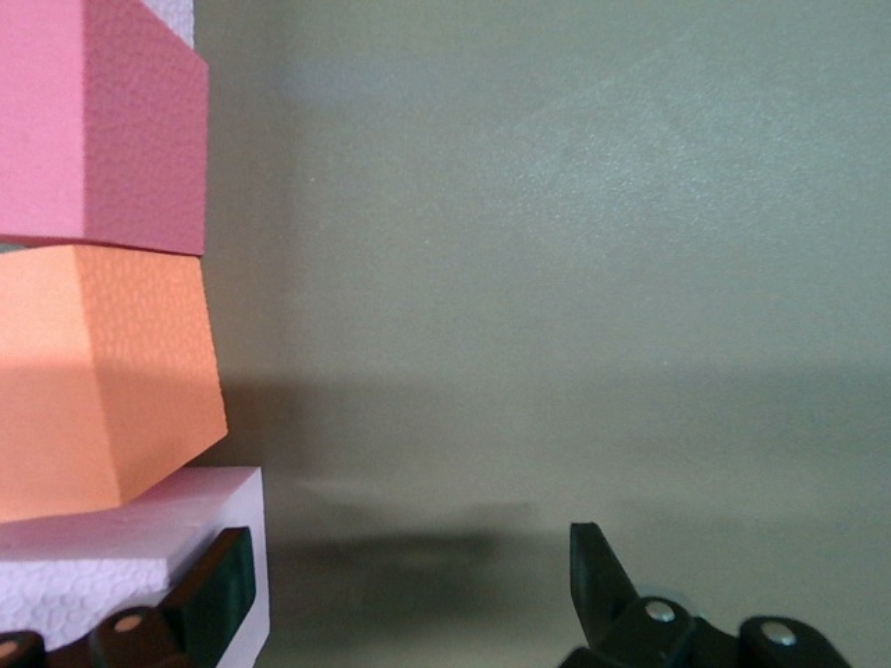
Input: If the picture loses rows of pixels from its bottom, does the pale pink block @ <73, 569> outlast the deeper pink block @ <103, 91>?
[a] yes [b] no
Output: [b]
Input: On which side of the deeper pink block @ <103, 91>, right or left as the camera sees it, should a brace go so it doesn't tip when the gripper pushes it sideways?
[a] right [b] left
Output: [b]
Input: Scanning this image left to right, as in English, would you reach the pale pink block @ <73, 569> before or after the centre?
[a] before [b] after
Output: [a]
